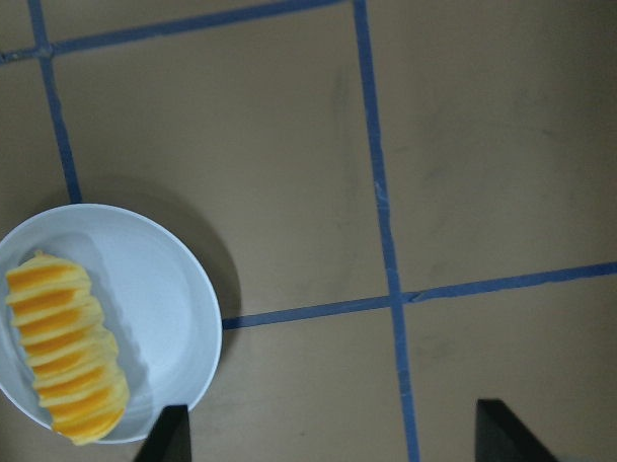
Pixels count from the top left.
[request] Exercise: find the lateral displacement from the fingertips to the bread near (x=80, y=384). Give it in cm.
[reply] 17.6cm to the left.
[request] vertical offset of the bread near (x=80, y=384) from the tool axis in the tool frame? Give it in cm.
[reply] 7.2cm down.
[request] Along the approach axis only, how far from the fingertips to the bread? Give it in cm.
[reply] 19.2cm.
